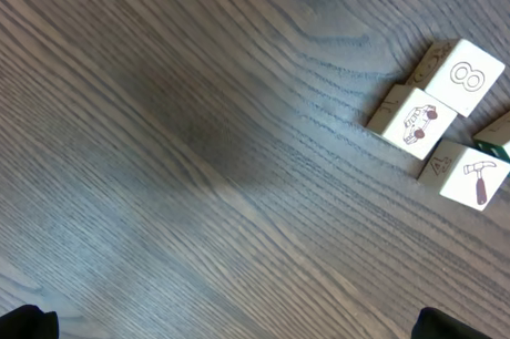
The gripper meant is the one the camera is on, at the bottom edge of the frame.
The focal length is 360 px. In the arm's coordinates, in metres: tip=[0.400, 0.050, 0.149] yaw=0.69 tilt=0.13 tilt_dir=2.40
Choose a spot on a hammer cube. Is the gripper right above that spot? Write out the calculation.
Hammer cube: pixel (462, 173)
Spot straight below the gripper: (225, 176)
Gap right in the picture ≈ 0.138 m
Gap up in the picture ≈ 0.013 m
Picture right, in the arm's axes = (cos(yaw), sin(yaw)) = (cos(0.69), sin(0.69)) = (0.771, 0.637)
Picture up, in the arm's axes = (-sin(yaw), cos(yaw)) = (-0.637, 0.771)
Move = gap right × picture right + gap up × picture up = 0.138 × (0.771, 0.637) + 0.013 × (-0.637, 0.771) = (0.098, 0.098) m
New position = tip + move = (0.400, 0.050) + (0.098, 0.098) = (0.498, 0.148) m
Distance to move = √(0.098² + 0.098²) = 0.139 m
Lined up (within 0.02 m)? 0.139 ≥ 0.02, so no
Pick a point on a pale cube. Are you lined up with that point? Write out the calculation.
Pale cube: pixel (458, 71)
Spot straight below the gripper: (225, 176)
Gap right in the picture ≈ 0.121 m
Gap up in the picture ≈ 0.068 m
Picture right, in the arm's axes = (cos(yaw), sin(yaw)) = (cos(0.69), sin(0.69)) = (0.771, 0.637)
Picture up, in the arm's axes = (-sin(yaw), cos(yaw)) = (-0.637, 0.771)
Move = gap right × picture right + gap up × picture up = 0.121 × (0.771, 0.637) + 0.068 × (-0.637, 0.771) = (0.050, 0.130) m
New position = tip + move = (0.400, 0.050) + (0.050, 0.130) = (0.450, 0.180) m
Distance to move = √(0.050² + 0.130²) = 0.139 m
Lined up (within 0.02 m)? 0.139 ≥ 0.02, so no
